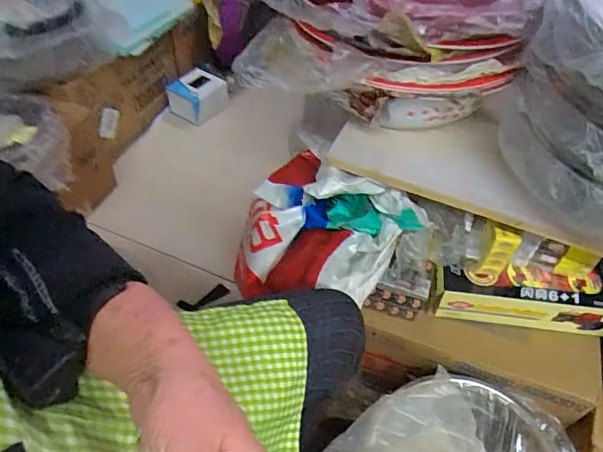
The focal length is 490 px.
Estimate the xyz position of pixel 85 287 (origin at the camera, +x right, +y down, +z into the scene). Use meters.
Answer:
(-0.139, 0.040, 0.324)

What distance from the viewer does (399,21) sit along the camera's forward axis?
1.710 feet

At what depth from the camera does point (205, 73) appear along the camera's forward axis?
55.80 inches

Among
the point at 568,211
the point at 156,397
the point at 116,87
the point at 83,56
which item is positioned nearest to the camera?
the point at 156,397

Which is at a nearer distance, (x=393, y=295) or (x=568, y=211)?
(x=568, y=211)

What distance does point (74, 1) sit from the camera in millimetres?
1039

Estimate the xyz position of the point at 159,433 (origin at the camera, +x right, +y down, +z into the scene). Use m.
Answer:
(-0.077, 0.113, 0.273)

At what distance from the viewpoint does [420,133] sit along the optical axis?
2.471ft

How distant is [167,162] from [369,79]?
3.032ft

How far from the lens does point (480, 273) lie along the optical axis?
774mm

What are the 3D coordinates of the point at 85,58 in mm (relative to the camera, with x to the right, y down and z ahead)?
(-478, -372, 1119)

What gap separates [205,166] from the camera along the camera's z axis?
1.42 metres

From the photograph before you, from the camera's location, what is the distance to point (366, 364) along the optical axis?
2.885 feet

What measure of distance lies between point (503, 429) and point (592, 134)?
0.47 metres

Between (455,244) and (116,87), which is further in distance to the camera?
(116,87)

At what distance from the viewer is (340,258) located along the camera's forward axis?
2.398ft

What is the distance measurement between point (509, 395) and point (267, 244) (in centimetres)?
45.7

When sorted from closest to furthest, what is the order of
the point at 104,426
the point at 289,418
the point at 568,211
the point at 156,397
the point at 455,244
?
the point at 156,397, the point at 104,426, the point at 289,418, the point at 568,211, the point at 455,244

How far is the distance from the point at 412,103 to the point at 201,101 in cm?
90.3

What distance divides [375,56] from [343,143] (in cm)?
21.0

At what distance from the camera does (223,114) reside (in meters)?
1.44

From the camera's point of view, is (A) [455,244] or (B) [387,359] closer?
(A) [455,244]

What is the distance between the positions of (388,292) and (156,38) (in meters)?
0.99
